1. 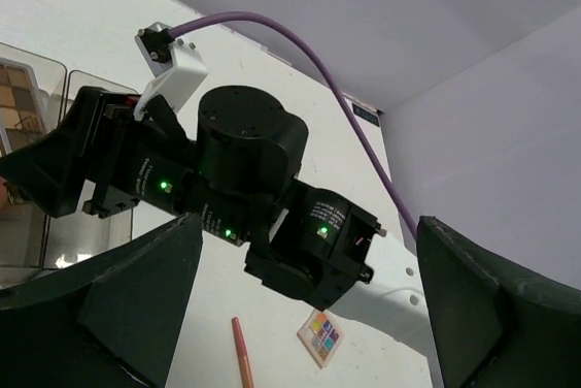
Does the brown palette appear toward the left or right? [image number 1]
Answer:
left
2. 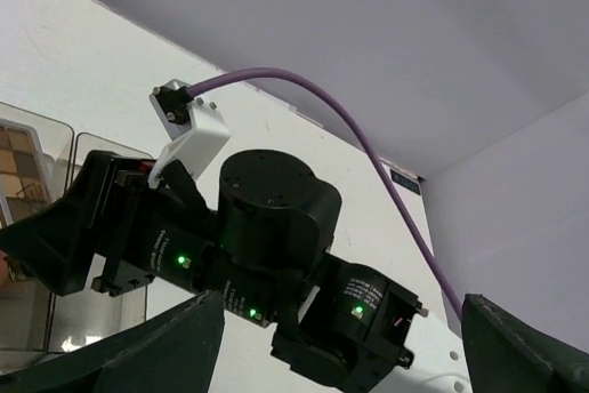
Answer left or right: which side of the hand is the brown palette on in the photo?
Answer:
left
